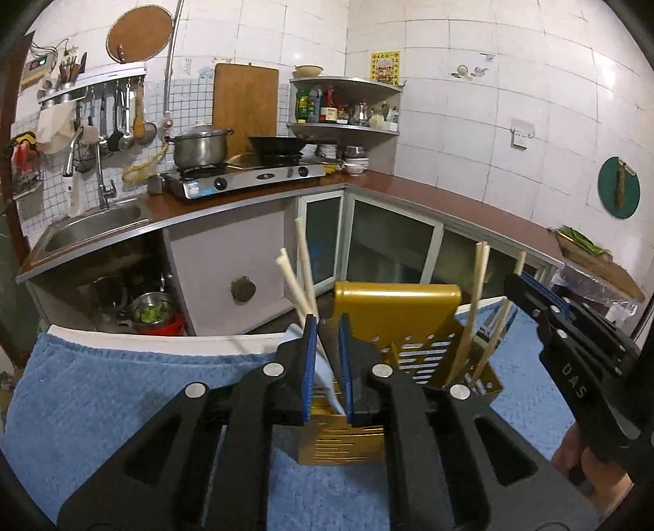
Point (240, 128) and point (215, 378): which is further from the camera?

point (240, 128)

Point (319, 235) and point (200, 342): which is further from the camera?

point (319, 235)

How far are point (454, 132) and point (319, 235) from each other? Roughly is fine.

105cm

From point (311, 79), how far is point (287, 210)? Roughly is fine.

91cm

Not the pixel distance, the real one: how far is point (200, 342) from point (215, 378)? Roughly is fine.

7cm

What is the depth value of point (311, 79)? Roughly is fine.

127cm

